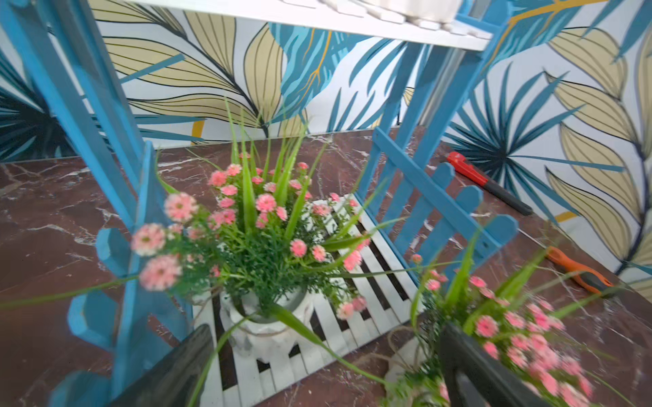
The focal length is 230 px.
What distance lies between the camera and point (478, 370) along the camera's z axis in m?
0.07

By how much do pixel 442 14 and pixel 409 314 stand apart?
0.961 ft

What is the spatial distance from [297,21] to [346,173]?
1.260 feet

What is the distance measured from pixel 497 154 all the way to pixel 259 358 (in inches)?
28.31

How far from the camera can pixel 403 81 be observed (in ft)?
0.98

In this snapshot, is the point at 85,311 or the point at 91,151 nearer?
the point at 85,311

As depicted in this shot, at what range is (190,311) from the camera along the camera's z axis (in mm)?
244

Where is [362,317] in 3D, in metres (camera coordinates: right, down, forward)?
(0.046, 0.132, 0.278)

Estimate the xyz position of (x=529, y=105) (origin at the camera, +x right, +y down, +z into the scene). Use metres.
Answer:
(0.488, -0.215, 0.542)

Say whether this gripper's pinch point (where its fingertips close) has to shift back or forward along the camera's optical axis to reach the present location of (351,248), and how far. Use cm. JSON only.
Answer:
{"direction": "forward", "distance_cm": 5.4}

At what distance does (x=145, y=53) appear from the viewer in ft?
1.21

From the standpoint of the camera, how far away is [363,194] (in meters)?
0.41

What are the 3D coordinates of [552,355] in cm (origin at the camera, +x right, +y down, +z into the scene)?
(14.8, 9.3, 14.7)

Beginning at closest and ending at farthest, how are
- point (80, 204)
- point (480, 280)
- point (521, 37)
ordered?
point (480, 280) < point (80, 204) < point (521, 37)

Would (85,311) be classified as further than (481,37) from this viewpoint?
No

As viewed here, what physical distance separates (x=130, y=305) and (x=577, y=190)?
30.09 inches

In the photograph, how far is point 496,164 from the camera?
62.8cm

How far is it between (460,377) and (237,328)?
0.521ft

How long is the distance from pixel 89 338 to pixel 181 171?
1.169 feet

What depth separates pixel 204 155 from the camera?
1.476ft

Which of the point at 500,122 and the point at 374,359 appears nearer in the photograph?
the point at 374,359

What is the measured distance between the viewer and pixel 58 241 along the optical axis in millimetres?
288

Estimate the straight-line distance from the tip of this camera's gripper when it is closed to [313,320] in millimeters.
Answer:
187

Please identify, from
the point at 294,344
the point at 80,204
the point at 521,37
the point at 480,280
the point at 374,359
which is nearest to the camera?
the point at 480,280

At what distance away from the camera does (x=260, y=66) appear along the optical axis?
463 mm

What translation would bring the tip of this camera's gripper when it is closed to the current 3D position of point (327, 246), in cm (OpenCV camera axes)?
(0.2, -2.2, 6.4)

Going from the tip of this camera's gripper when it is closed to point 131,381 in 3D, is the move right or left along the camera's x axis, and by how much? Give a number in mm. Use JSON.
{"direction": "left", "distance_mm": 93}
